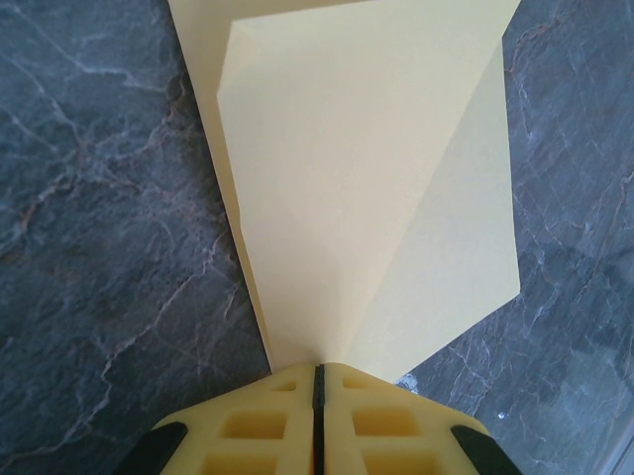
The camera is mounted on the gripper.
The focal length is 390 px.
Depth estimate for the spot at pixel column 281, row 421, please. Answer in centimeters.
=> 6.9 centimeters
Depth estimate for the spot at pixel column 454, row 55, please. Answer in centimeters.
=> 10.2 centimeters
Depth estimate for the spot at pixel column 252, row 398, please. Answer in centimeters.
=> 7.2 centimeters
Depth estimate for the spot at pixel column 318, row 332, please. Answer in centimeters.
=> 9.1 centimeters
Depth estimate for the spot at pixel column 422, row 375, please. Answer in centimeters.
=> 11.7 centimeters
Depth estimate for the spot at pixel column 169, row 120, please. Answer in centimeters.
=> 6.8 centimeters
